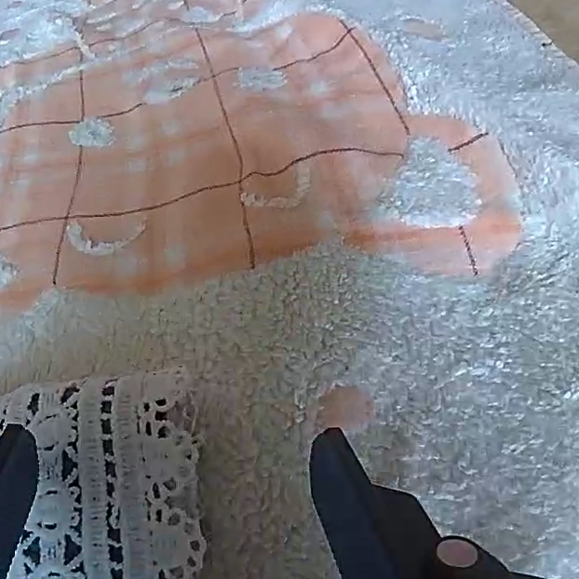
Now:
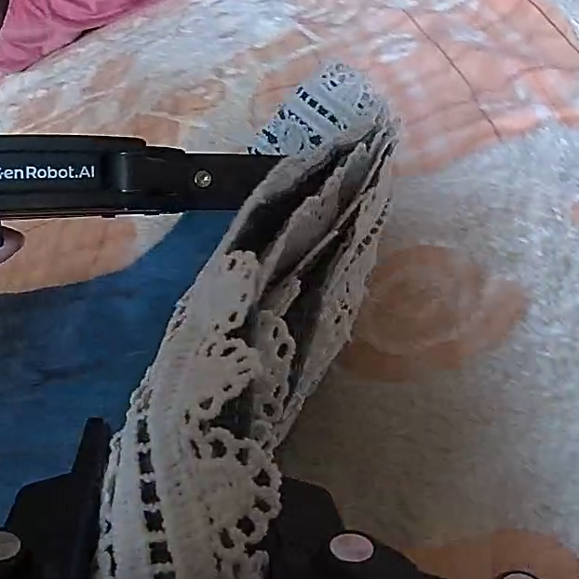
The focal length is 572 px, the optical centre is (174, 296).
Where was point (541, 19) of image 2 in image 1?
[365, 67]
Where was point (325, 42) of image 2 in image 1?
[97, 62]
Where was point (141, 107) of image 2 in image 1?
out of view
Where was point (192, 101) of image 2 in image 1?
out of view
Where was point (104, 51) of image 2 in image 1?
out of view
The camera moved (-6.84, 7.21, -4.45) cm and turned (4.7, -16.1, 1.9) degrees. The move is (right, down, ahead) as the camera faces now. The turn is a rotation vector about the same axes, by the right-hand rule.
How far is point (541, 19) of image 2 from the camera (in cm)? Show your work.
In image 1: (365, 67)
Lens distortion: too large to triangulate
Depth by eye ≈ 25.3 cm
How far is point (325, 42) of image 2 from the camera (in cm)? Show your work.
In image 1: (97, 62)
Lens distortion: too large to triangulate
Depth by eye ≈ 37.4 cm
